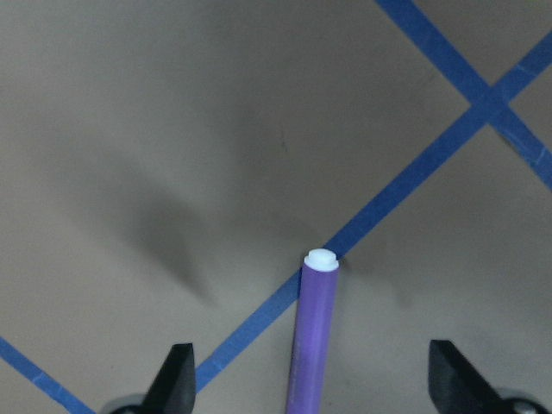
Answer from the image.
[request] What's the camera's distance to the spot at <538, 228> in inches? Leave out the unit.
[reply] 7
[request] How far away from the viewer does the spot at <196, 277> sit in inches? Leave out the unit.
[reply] 7
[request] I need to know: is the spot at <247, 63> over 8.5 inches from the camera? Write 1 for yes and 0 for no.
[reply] 0
